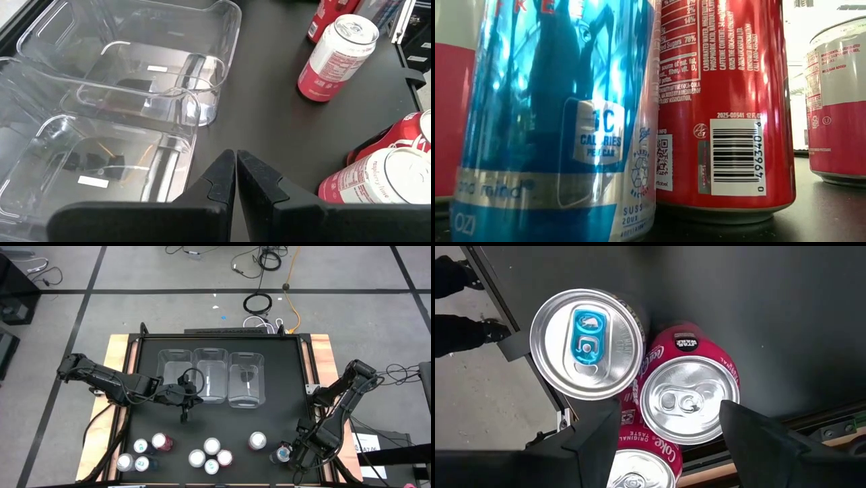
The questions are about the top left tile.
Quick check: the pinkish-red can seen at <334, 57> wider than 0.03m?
Yes

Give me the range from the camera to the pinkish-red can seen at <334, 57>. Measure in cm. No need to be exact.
Approximately 28cm.

